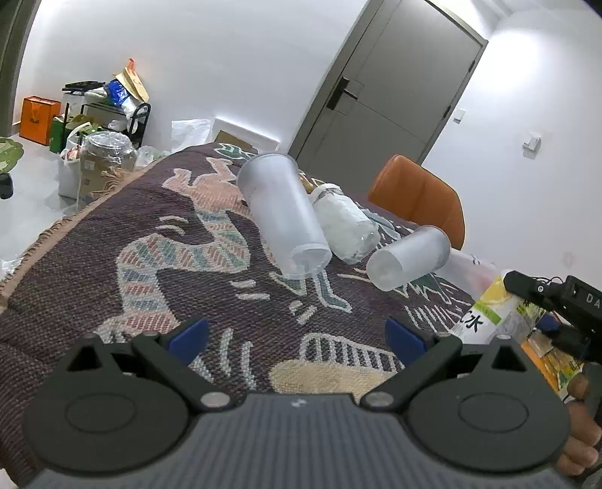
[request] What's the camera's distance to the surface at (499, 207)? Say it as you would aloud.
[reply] one hundred four centimetres
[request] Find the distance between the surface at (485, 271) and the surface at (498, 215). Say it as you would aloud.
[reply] eighty-five centimetres
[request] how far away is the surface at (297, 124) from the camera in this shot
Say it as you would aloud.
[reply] one hundred sixty-two centimetres
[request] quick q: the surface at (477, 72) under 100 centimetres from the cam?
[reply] nope
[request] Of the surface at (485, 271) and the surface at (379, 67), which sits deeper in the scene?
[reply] the surface at (379, 67)
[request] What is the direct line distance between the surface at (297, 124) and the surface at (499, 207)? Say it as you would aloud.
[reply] one hundred twenty-five centimetres
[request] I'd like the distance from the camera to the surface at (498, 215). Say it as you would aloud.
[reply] one hundred four centimetres
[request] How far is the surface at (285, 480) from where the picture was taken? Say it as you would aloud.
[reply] four centimetres
